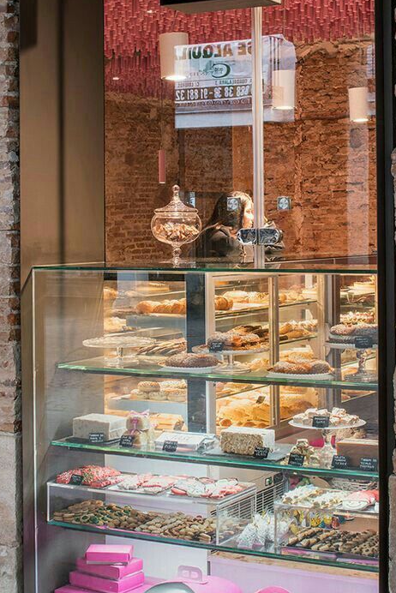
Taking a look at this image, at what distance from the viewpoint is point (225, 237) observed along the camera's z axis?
517 centimetres

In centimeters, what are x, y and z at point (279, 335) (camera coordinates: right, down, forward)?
(35, 16, 421)

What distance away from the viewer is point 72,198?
503 centimetres

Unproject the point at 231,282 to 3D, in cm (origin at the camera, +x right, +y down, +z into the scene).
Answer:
(14, -6, 423)

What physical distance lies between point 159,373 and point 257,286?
66cm

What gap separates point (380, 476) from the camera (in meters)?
3.92

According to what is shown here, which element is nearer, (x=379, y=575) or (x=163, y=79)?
(x=379, y=575)

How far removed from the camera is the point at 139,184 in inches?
229

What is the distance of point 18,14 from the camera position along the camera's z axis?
15.4 feet

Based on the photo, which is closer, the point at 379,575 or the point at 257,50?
the point at 379,575

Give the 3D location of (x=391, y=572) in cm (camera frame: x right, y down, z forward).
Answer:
(74, 106, 386)

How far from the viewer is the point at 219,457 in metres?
4.38

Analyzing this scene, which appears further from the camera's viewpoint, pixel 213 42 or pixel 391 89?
pixel 213 42

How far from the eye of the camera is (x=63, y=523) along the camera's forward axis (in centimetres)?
480

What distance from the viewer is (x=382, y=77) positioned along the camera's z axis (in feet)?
12.5

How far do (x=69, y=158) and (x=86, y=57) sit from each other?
0.53 meters

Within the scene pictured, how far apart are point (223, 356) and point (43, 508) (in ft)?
4.09

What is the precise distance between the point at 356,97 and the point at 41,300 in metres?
1.83

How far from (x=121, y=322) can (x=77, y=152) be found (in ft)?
3.15

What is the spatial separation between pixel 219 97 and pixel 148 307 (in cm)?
140

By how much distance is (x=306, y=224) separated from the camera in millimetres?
5101
